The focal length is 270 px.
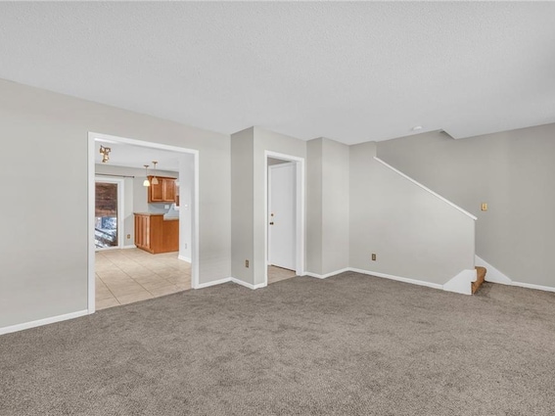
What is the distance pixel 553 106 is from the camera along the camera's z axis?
10.5 feet

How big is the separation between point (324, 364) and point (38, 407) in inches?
71.3

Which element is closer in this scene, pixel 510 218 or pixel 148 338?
pixel 148 338

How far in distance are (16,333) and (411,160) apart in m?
5.93

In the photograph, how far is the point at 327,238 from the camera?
4597mm

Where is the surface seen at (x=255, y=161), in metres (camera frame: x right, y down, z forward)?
(-0.32, -0.68, 3.87)

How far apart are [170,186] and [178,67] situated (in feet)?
20.3

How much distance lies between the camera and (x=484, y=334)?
2534mm

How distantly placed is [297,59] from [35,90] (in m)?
2.54

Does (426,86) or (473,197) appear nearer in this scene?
(426,86)

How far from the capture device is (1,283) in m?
2.37

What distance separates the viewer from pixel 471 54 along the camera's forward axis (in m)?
2.08

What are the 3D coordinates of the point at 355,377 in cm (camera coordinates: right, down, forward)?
(54, 117, 187)

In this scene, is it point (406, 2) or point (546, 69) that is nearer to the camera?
point (406, 2)

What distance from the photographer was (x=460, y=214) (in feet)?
12.6

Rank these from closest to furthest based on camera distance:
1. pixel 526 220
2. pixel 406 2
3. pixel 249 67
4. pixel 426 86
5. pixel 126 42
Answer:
pixel 406 2
pixel 126 42
pixel 249 67
pixel 426 86
pixel 526 220

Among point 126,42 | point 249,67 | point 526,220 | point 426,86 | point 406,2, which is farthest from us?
point 526,220

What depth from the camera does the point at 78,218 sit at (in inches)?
110

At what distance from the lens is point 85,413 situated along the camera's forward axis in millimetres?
1489

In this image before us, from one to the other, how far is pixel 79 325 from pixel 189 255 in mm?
3161

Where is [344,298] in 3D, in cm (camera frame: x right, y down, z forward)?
(86, 118, 352)

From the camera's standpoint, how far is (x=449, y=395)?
66.8 inches

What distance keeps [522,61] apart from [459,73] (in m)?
0.41
